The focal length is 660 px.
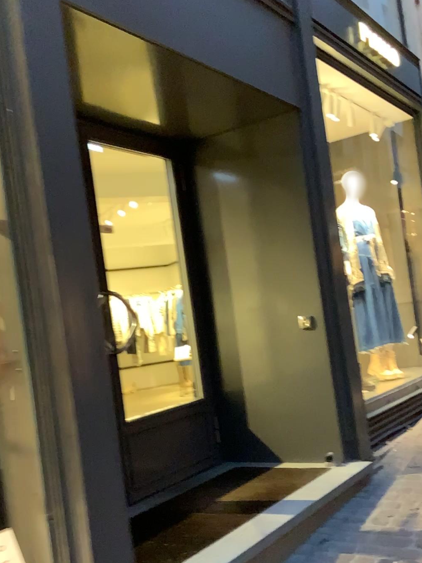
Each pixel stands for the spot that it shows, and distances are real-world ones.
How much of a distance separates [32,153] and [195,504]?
7.05 feet

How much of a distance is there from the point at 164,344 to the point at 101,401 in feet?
7.95

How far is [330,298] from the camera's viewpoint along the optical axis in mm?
4144

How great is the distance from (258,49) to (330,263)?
4.39ft

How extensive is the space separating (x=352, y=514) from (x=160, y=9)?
8.73ft

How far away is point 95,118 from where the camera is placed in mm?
3824

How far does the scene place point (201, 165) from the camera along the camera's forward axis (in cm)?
453

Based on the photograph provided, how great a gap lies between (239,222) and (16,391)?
8.00ft

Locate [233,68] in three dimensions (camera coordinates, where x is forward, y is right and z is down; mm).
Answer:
(3611, 121, -1137)

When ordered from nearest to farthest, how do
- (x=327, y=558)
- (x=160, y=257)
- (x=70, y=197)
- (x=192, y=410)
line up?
(x=70, y=197), (x=327, y=558), (x=192, y=410), (x=160, y=257)

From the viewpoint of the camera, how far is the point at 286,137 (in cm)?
425

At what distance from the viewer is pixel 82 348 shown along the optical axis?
2.30 meters

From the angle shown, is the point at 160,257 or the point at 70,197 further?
the point at 160,257

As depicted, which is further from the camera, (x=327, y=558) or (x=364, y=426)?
(x=364, y=426)

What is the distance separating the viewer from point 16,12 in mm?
2352

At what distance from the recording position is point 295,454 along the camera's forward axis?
426 cm

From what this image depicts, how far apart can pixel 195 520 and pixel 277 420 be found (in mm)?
1215

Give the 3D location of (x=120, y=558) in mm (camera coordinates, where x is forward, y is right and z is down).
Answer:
(2271, -314, 956)

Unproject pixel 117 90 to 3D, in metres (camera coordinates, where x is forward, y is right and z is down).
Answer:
(3.41, -0.47, -0.96)

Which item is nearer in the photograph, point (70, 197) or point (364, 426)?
point (70, 197)

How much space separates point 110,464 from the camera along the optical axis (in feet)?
7.48

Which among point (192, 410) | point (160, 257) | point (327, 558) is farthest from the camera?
point (160, 257)

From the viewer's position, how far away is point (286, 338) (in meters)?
4.27
